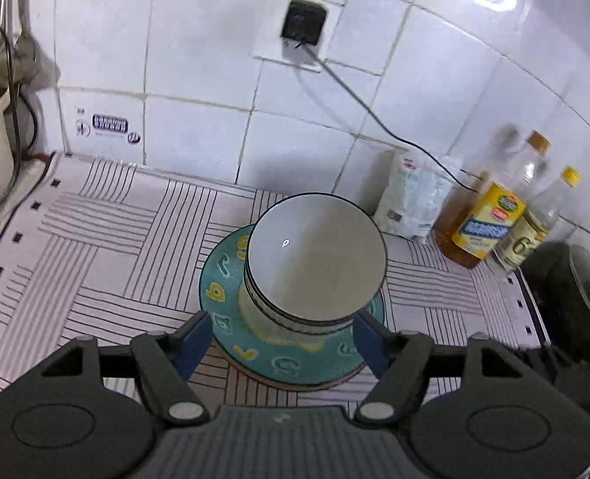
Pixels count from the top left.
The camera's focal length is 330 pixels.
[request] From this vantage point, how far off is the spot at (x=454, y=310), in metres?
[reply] 0.451 meters
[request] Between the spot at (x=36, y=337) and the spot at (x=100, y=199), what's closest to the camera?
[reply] The spot at (x=36, y=337)
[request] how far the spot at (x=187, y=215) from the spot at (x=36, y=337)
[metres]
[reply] 0.256 meters
